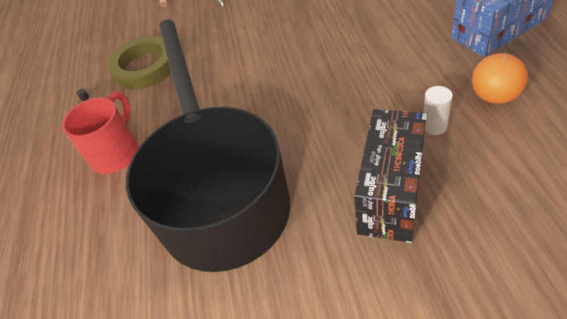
Operator: Camera distance of the cap at (83, 94) (metres)? A rough figure will do. Answer in JSON.
Robot: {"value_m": 0.74}
Operator: does the spot at pixel (498, 59) exceed 1 m in distance from the camera
Answer in JSON.
Robot: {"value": false}
Operator: Which of the mug at (106, 141) and the box at (390, 175) is at the front, depth-wise? Answer in JSON.
Robot: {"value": "box"}
Operator: Looking at this photo, what's the depth of the spot at pixel (191, 116) (metres)? A rough figure will do. Answer in JSON.
Robot: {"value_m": 0.55}
Operator: What's the depth to the spot at pixel (528, 22) (metres)? A rough figure will do. Answer in JSON.
Robot: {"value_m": 0.68}
Operator: What's the depth to the spot at pixel (262, 49) (metres)? A rough figure will do. Answer in JSON.
Robot: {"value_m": 0.77}
Operator: between the spot at pixel (452, 257) and the spot at pixel (162, 62) which is further from camera
Answer in JSON.
Robot: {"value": "spot at pixel (162, 62)"}
Operator: How far away does the spot at pixel (458, 52) sit from the point where this was shot (metres)? A rough figure will do. Answer in JSON.
Robot: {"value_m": 0.69}
